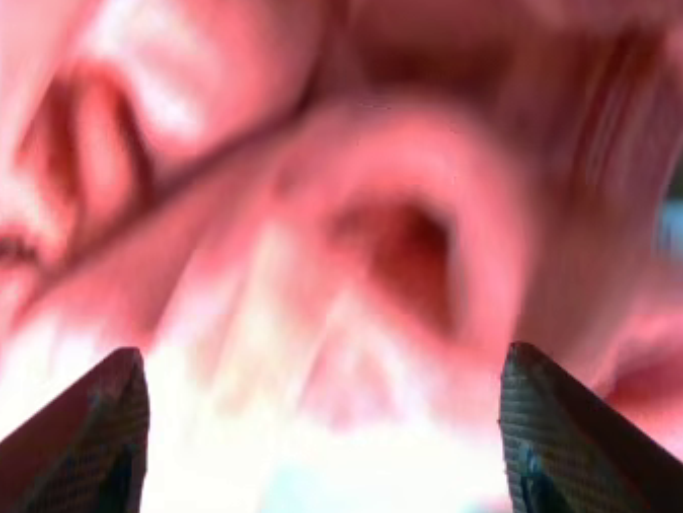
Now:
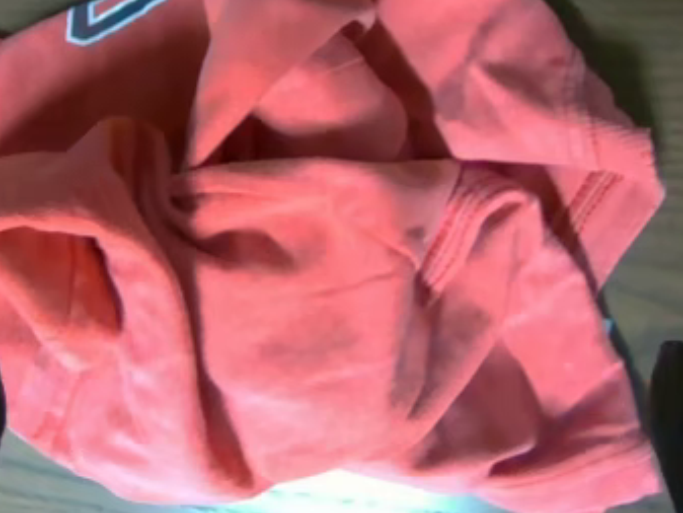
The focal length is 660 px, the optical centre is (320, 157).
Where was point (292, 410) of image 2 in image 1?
hidden
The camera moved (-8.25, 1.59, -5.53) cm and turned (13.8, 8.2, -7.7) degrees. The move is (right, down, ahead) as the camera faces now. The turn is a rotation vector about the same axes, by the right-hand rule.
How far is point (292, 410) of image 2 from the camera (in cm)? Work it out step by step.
In image 1: hidden, so can't triangulate
Estimated depth: about 18.1 cm
